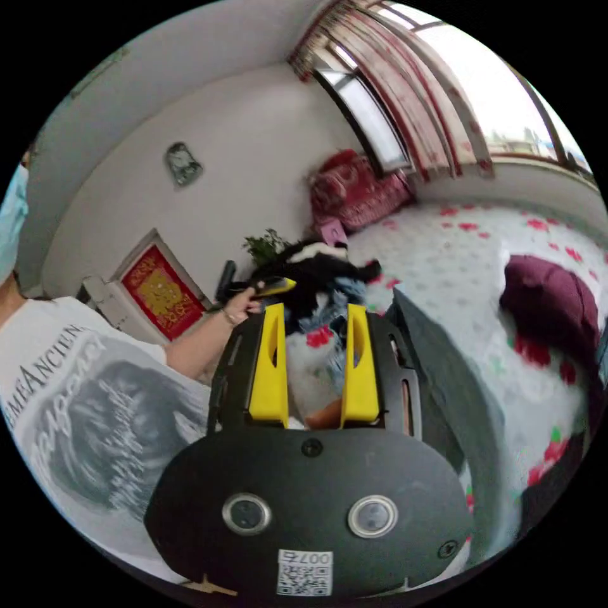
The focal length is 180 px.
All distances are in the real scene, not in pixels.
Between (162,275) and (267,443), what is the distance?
2324mm

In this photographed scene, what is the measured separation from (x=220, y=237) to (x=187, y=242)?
36.5 centimetres

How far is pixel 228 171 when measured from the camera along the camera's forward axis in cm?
133.1

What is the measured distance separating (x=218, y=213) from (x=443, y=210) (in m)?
1.96

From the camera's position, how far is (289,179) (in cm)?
146.4

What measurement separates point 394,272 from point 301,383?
2.005ft

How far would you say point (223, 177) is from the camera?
4.400ft

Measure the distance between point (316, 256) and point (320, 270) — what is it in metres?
0.10

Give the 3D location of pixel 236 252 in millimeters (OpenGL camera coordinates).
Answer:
(-654, 573, -1658)

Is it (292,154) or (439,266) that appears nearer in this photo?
(439,266)

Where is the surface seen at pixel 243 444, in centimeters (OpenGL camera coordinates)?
(-1.8, -4.2, -4.4)

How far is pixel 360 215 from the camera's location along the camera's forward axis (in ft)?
4.40

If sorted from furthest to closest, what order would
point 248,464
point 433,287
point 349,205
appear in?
point 349,205 → point 433,287 → point 248,464

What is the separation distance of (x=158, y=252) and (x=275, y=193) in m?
1.44

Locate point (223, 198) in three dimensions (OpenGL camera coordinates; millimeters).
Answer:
(-754, 1071, -1428)

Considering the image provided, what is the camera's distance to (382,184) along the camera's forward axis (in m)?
1.27

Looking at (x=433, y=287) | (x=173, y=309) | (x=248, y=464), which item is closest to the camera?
(x=248, y=464)

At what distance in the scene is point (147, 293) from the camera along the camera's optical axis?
168.3cm

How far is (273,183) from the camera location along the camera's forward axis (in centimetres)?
145.8

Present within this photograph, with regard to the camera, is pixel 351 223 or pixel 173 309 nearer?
pixel 351 223

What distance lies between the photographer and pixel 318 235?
147.9 centimetres

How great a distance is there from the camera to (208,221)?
4.873ft

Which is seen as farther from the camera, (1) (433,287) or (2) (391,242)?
(2) (391,242)
